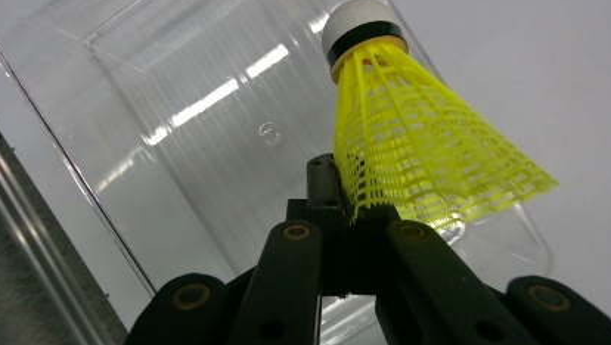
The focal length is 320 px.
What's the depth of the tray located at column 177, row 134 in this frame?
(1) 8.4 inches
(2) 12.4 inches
(1)
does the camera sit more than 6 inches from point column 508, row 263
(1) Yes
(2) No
(1)
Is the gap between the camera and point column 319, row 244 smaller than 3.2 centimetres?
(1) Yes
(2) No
(2)
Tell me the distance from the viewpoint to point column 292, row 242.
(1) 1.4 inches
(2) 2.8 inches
(2)
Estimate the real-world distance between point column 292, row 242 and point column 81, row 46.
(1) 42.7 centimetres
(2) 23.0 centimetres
(2)
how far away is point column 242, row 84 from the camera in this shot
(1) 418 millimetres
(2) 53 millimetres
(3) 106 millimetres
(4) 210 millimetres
(4)
